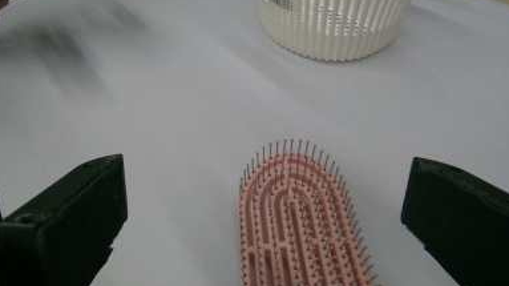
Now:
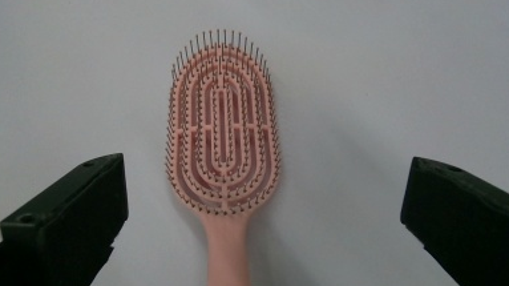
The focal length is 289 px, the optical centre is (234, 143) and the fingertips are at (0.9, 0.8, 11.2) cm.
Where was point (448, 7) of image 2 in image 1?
out of view
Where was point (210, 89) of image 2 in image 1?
[280, 201]
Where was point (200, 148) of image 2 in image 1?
[277, 270]
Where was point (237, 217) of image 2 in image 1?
out of view
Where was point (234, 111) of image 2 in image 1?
[309, 224]
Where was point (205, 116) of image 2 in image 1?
[277, 231]
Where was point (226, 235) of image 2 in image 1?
out of view
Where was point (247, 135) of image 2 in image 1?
[328, 252]
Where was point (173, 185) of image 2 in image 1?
out of view
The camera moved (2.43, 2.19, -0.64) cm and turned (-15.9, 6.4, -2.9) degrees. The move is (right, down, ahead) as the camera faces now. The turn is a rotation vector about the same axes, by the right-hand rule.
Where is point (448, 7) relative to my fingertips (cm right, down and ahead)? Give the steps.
Match in image 1: out of view, so can't triangulate
Estimated depth ≈ 24.2 cm
Right of the camera ≈ 18.1 cm
Down from the camera ≈ -11.5 cm
Offset = (right, down, depth) − fingertips = (18.1, -11.5, 24.2) − (0.9, 0.8, 11.2) = (17.2, -12.3, 13.0) cm
Between the fingers? no
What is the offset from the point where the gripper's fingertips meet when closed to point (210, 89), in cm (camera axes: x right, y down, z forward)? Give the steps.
Match in image 1: (280, 201)
Lens distortion: small
With the camera's turn undone = (280, 201) rotated by (15.9, -6.4, 2.9) degrees = (246, 121)
Shift in x = 246 − 210 = 36 px
Pixels from centre = 246 − 234 = 12 px
Depth = (focal length × move right − pixels from centre × move ahead) / shift = (289 × 2.43 − 12 × (-0.64)) / 36 = (702.27 − (-7.68)) / 36 = 709.95 / 36 = 19.7 cm
Right of the camera = (x − centre x) × depth / focal length = (210 − 234) × 19.7 / 289 = -1.6 cm
Down from the camera = (y − centre y) × depth / focal length = (89 − 143) × 19.7 / 289 = -3.7 cm
Offset = (right, down, depth) − fingertips = (-1.6, -3.7, 19.7) − (0.9, 0.8, 11.2) = (-2.5, -4.5, 8.5) cm
Between the fingers? no
